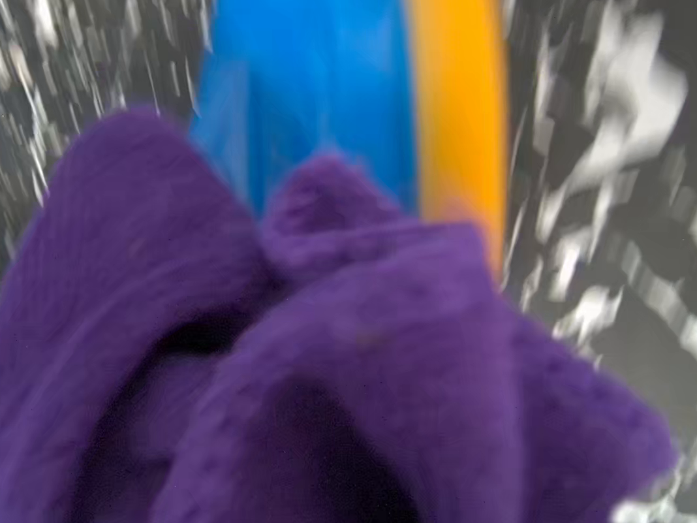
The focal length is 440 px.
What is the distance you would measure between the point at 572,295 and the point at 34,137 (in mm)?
194

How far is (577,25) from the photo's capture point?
5.61 inches

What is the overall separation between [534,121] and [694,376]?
9.7cm

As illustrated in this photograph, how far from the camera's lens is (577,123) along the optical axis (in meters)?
0.147

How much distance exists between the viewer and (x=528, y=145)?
148mm

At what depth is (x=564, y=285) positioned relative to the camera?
0.155 meters

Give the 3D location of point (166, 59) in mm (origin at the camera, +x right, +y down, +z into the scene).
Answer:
(-61, -62, 145)

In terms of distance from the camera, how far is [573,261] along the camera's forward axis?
0.154 m

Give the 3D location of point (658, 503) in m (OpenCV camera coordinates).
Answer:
(0.111, 0.082, 0.167)

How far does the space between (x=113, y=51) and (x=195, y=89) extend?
0.031 m

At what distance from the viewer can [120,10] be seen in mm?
143

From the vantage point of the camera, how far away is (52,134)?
0.492ft

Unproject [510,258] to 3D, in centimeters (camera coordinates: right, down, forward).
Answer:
(5.3, 0.0, 15.4)

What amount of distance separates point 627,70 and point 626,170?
1.05 inches

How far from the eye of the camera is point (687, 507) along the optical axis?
167 mm

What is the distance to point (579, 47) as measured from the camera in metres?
0.143

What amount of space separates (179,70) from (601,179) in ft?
0.456

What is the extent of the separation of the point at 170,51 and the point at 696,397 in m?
0.207
